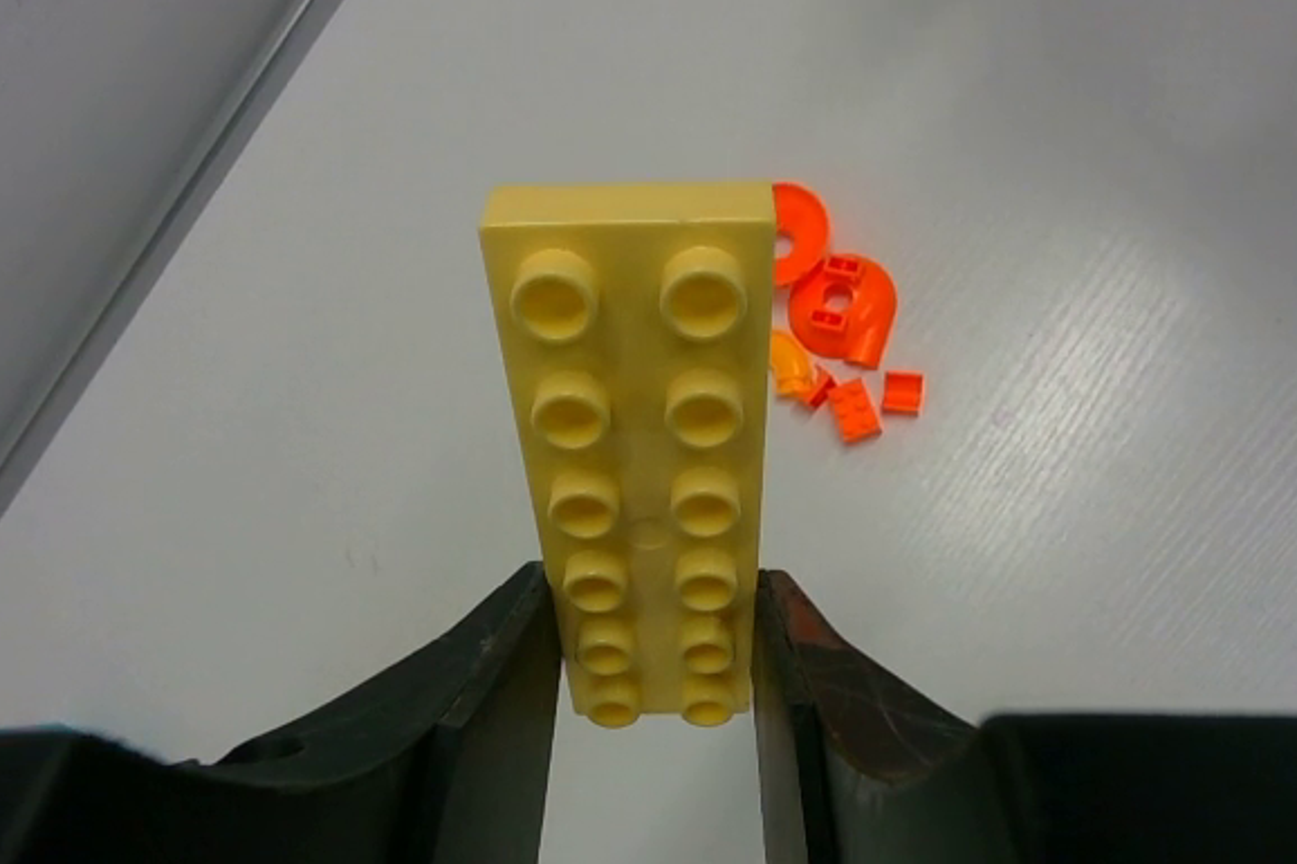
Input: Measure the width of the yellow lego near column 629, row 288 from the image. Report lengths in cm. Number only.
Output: 3.1
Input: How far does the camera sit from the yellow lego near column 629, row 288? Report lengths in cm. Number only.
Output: 9.8
